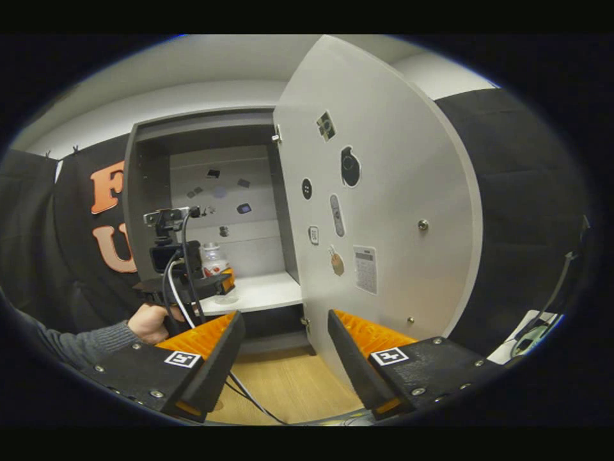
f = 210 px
[INFO] point (x=277, y=245) depth from viewpoint (inches): 33
[INFO] sensor-to-bottle at pixel (x=214, y=257) distance (inches): 20
[INFO] 3D distance between point (x=230, y=228) and point (x=345, y=243) (inches): 24
[INFO] deeper object, the open door at pixel (x=384, y=192) vs point (x=169, y=180): point (x=169, y=180)
[INFO] viewer distance to point (x=232, y=212) (inches): 30
[INFO] range to point (x=248, y=241) (inches): 31
